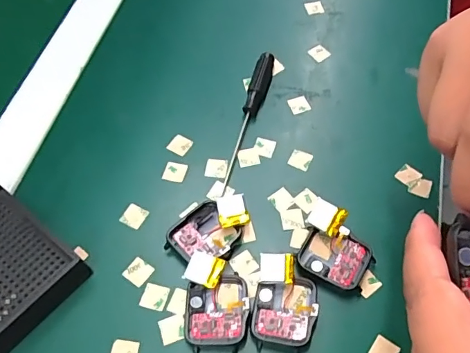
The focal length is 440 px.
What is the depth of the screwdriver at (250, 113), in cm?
33.8
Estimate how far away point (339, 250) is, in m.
0.28
